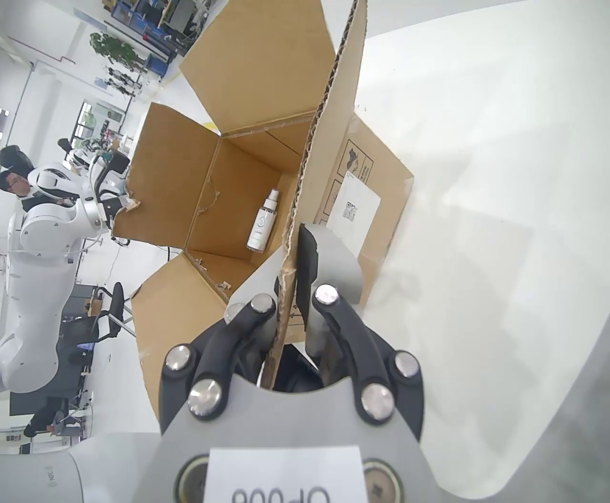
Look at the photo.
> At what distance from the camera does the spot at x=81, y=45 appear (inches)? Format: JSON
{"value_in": 168.1}
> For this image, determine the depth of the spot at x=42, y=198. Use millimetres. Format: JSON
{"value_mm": 390}
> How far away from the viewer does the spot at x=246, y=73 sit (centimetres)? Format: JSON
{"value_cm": 24.3}
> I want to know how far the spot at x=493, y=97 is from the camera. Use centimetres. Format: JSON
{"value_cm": 25.9}
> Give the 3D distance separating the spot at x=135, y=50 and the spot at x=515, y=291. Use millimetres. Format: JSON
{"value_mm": 6587}
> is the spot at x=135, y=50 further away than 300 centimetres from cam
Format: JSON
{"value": true}
